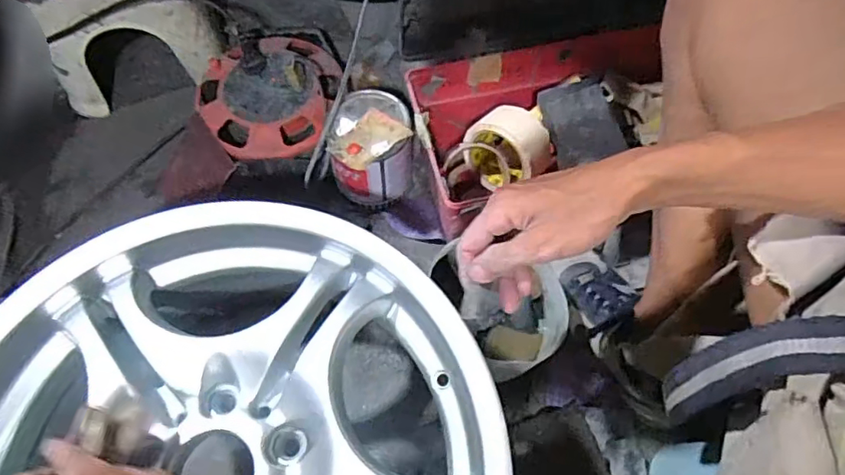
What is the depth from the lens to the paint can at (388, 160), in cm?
68.4
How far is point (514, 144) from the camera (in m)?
0.64
